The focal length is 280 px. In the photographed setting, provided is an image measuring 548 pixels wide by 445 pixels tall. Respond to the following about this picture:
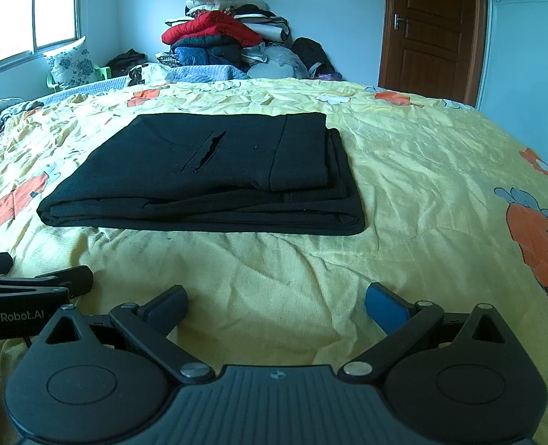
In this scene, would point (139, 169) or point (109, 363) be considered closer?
point (109, 363)

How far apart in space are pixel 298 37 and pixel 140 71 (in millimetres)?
1776

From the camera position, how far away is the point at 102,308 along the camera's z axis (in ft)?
0.456

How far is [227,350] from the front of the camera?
0.123 m

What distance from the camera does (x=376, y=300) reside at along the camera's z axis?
0.125 metres

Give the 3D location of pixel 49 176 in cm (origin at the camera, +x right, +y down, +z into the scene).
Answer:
(-29.7, -6.2, 27.7)

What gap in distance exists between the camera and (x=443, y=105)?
511 millimetres

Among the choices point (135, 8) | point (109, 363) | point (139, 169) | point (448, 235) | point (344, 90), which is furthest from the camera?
point (135, 8)

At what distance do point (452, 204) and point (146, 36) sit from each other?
315.7cm

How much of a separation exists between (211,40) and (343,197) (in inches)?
72.16

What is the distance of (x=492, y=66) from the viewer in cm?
88.9

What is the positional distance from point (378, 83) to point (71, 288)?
2.665 m

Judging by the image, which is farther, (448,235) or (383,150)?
(383,150)

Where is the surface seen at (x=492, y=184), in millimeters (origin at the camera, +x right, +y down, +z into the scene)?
(245, -43, 241)

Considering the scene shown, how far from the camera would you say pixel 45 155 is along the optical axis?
1.090 feet

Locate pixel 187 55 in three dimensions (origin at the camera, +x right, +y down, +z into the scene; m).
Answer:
(-0.576, -1.115, 1.555)

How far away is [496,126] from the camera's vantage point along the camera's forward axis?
436 mm

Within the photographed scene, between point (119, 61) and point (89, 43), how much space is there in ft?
1.376

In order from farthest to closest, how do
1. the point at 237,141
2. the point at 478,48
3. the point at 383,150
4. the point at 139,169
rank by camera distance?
the point at 478,48 > the point at 383,150 > the point at 237,141 > the point at 139,169

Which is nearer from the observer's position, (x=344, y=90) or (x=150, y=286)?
(x=150, y=286)

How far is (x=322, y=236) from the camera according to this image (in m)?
0.188

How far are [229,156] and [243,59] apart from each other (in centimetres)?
189.0

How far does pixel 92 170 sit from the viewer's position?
0.731ft
